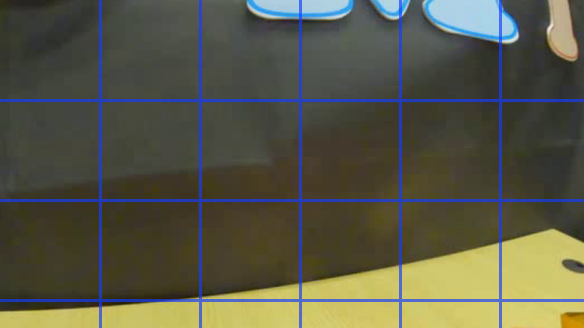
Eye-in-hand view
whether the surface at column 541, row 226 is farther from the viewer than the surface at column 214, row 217 Yes.
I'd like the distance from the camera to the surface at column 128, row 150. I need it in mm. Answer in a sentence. The distance between the lens and the surface at column 128, row 150 is 361 millimetres.
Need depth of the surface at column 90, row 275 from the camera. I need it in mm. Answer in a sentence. The estimated depth of the surface at column 90, row 275 from the camera is 362 millimetres.
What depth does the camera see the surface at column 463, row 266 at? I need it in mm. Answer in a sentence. In this image, the depth of the surface at column 463, row 266 is roughly 492 millimetres.
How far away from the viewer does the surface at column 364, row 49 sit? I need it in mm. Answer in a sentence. Relative to the camera, the surface at column 364, row 49 sits at a depth of 420 millimetres.
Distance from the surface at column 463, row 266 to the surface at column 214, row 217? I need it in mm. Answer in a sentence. A straight line from the surface at column 214, row 217 to the surface at column 463, row 266 would be 388 millimetres long.
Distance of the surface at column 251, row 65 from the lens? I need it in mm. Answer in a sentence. Measured from the camera, the surface at column 251, row 65 is 397 millimetres away.
